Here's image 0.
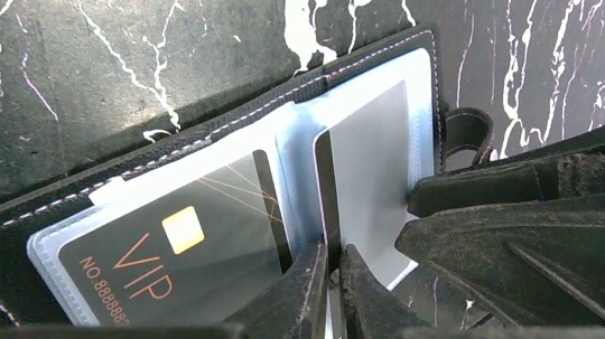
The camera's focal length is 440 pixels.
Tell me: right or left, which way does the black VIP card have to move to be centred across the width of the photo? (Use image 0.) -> right
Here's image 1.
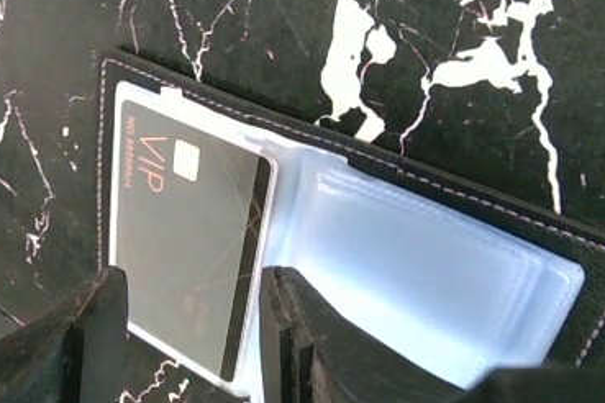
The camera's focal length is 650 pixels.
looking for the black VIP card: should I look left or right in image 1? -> left
